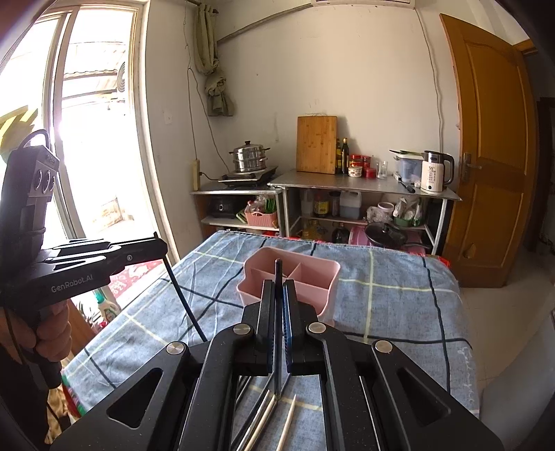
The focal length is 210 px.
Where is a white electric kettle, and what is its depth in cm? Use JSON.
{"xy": [432, 182], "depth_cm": 90.5}
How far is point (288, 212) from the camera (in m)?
1.382
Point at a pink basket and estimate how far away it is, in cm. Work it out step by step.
Pixel: (261, 220)
Edge pixels: (246, 219), (277, 219)
Apparent span = 277 - 246 = 31 px
Actual span ≈ 21.7 cm
Depth = focal length × actual span / apparent span = 210 × 21.7 / 31 = 147.0 cm
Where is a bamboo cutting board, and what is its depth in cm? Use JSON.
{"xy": [316, 132], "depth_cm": 141.3}
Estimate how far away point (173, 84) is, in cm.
111.5
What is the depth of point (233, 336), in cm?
7.2
